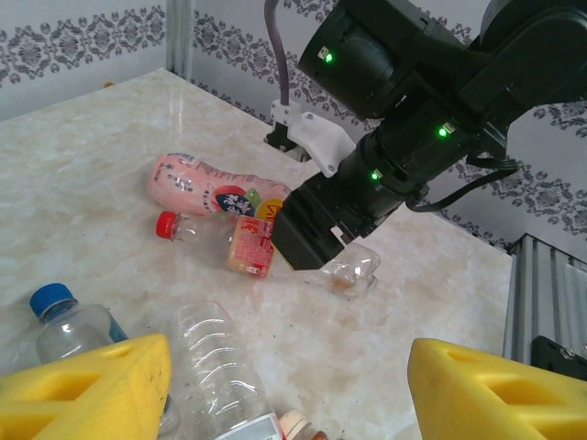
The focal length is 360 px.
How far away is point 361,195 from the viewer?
27.4 centimetres

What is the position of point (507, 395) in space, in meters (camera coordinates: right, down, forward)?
(0.044, 0.035, 0.072)

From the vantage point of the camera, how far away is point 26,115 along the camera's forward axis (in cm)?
51.1

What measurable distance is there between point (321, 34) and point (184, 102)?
1.542ft

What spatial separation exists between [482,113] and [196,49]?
2.162 feet

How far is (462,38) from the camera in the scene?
49.3 centimetres

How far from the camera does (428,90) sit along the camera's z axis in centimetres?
21.5

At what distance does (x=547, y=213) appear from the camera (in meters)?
0.561

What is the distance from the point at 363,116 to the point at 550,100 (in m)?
0.103

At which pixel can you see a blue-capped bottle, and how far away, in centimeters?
(68, 321), 29.0 centimeters

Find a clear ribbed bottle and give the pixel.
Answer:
[215, 362]

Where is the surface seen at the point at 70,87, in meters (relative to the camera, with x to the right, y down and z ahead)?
(-0.348, -0.217, 0.572)

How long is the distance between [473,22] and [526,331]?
0.410 meters

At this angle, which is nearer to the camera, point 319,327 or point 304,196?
point 304,196

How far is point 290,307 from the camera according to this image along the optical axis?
39.4 centimetres

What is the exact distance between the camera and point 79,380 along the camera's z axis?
2.80 inches

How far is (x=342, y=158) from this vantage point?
0.987ft

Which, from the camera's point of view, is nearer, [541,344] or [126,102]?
[541,344]

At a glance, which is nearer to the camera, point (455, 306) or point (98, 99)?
point (455, 306)
